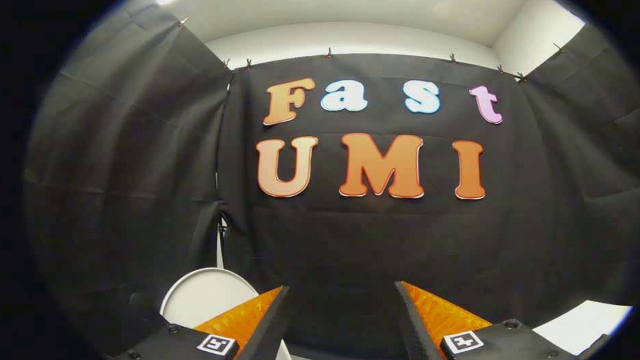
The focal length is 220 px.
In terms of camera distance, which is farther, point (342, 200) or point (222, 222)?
point (222, 222)

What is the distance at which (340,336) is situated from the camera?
947mm

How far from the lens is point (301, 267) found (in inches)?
41.75

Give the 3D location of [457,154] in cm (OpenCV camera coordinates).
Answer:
(66.1, -16.0, 93.7)

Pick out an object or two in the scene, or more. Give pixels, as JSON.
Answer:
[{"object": "toilet lid", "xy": [206, 295]}]

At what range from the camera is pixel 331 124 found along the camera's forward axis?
113.2 cm

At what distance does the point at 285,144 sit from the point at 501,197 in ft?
3.818

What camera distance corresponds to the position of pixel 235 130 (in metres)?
1.293

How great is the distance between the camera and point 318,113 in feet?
3.846

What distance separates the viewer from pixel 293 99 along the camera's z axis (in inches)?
48.98

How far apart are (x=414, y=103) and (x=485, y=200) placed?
68.4 cm

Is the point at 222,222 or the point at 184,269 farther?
the point at 222,222

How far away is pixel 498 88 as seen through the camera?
961 mm

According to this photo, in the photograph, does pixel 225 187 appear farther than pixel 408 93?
Yes

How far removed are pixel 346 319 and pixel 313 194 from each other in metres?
0.785

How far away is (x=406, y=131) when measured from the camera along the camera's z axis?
1.025m

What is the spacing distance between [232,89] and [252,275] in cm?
140.6

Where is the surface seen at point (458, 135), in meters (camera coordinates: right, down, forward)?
(0.688, -0.280, 0.954)
